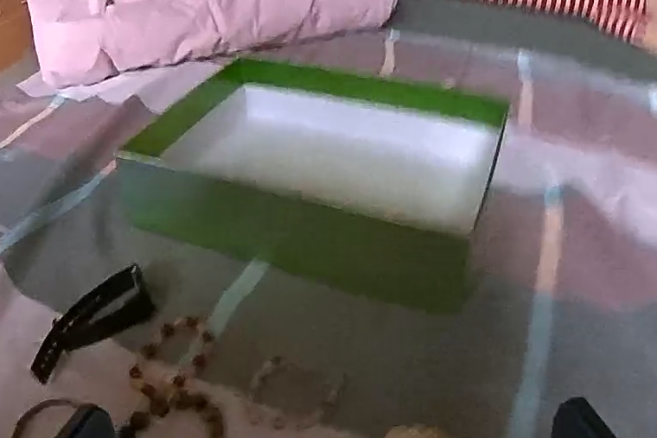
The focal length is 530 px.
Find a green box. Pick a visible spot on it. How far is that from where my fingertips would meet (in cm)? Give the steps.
Where the fingertips would meet: pixel (340, 402), depth ≈ 12.9 cm
Green box: pixel (344, 141), depth ≈ 52.3 cm
Ahead = object depth − fingertip depth = 52.3 − 12.9 = 39.4 cm
Right of the fingertips ≈ 0.8 cm
Down from the fingertips ≈ -15.0 cm
Straight-line distance = √(ahead² + right² + down²) = √(39.4² + 0.8² + (-15.0)²) = 42.2 cm
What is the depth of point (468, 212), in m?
0.439
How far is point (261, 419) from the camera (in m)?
0.301
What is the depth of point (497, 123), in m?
0.458
